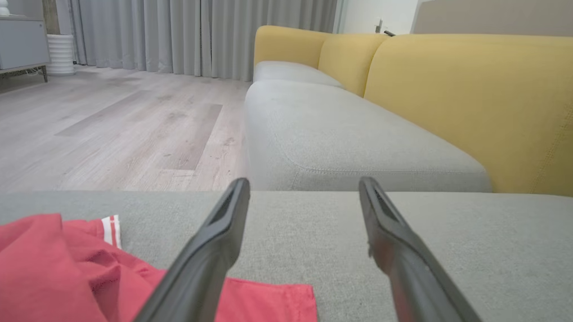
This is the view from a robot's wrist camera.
Checking: how far is point [322, 291] from my camera right now in meters?
Answer: 0.22
Depth estimate for point [352, 50], please. Give it in meters.
Answer: 1.81
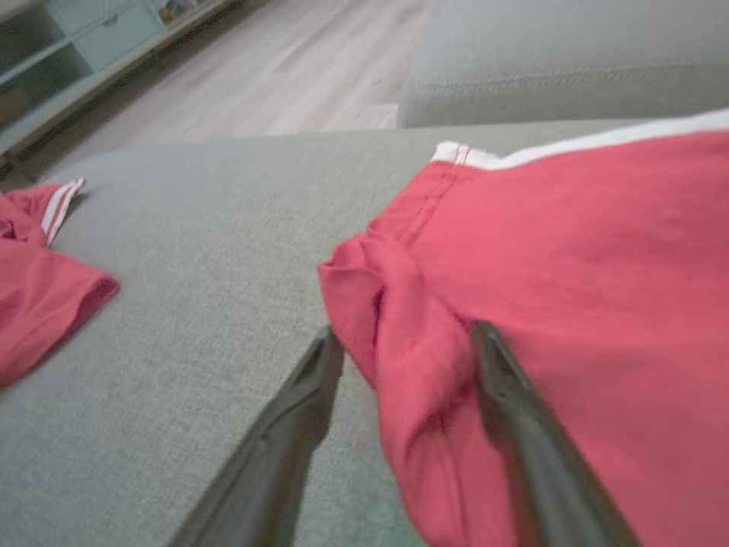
Checking: how far is point [53, 363] from my camera right now in meters?
Answer: 0.21
Depth estimate for point [299, 187], please. Give it in meters.
Answer: 0.26
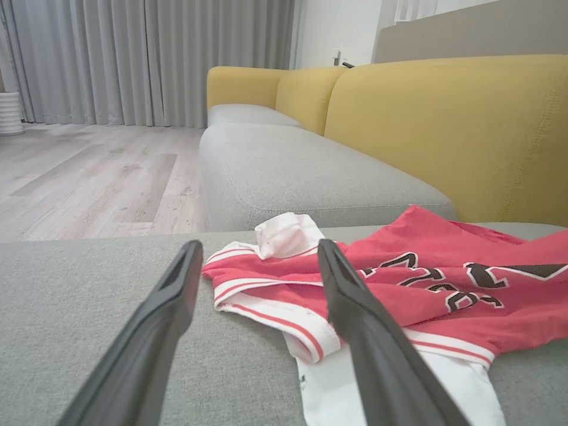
Checking: how far is point [84, 149] from my camera right now in meters?
Answer: 2.07
Depth estimate for point [158, 62], please. Give it in meters.
Answer: 3.06
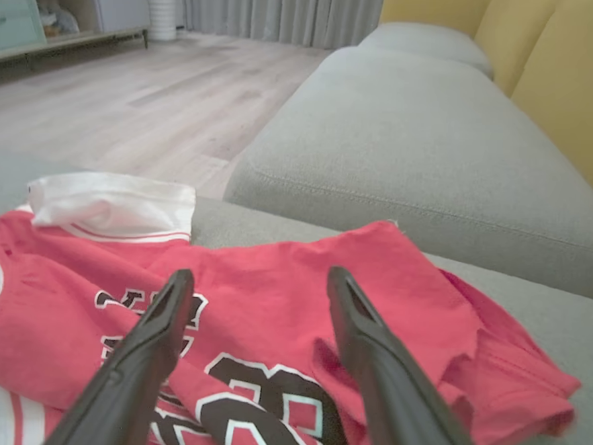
Checking: how far is point [567, 21] from my camera right now in meters?
Answer: 1.01
Depth estimate for point [144, 132], please. Give it in meters.
Answer: 1.34
